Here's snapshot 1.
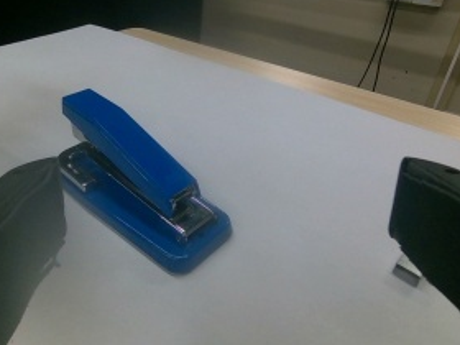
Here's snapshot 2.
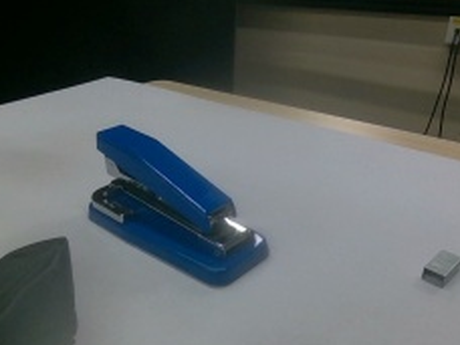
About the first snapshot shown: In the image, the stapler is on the left.
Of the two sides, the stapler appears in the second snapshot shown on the left.
